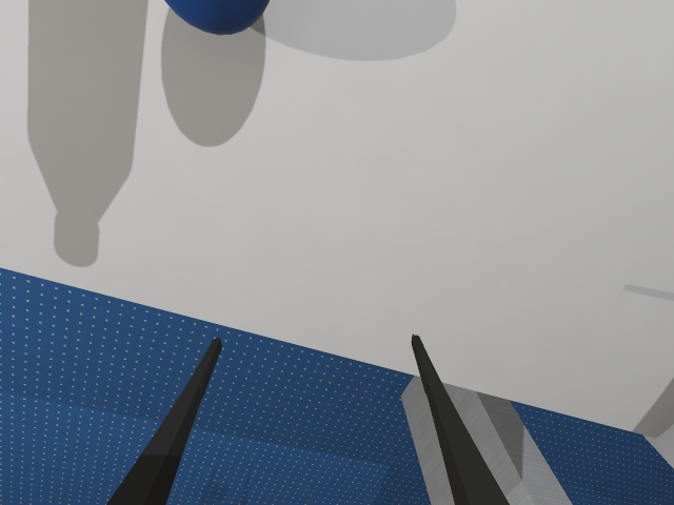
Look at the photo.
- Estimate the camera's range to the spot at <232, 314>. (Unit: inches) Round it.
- Somewhere near 14in.
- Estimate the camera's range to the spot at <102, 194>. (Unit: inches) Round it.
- Somewhere near 11in.
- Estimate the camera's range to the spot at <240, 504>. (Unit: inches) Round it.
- Somewhere near 80in.
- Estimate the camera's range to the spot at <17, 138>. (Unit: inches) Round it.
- Somewhere near 10in.
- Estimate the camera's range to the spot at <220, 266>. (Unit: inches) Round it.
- Somewhere near 13in.
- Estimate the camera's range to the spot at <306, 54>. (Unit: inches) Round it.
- Somewhere near 10in.
